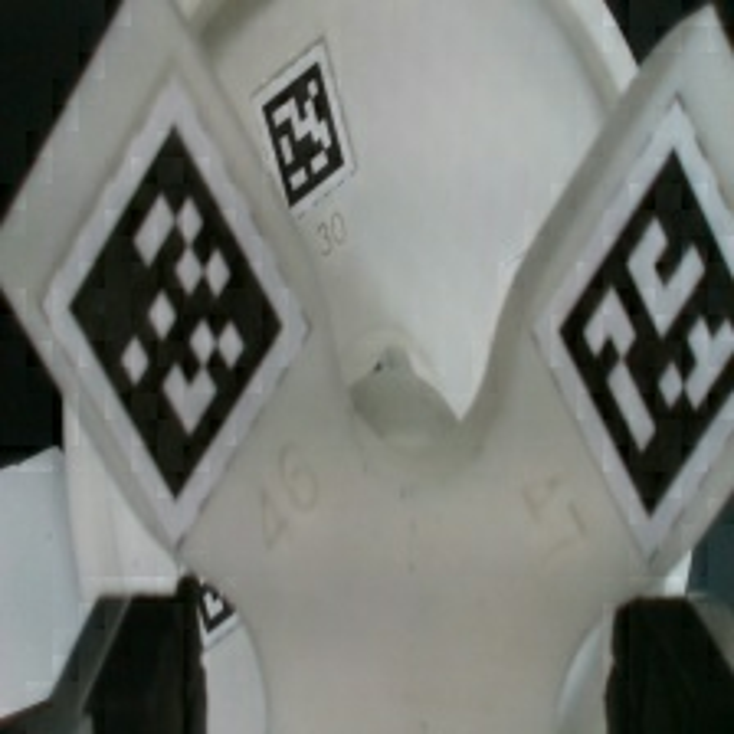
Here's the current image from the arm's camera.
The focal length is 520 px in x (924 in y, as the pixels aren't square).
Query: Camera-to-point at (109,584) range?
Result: 17.6cm.
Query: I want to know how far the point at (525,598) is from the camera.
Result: 6.3cm.
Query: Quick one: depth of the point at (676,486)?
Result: 6.0cm.
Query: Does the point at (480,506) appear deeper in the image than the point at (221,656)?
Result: No.
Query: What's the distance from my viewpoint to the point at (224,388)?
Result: 6.0cm.
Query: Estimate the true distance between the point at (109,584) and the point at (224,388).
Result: 14.2cm.
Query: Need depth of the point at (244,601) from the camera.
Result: 6.3cm.
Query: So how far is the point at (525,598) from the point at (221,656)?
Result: 14.5cm.
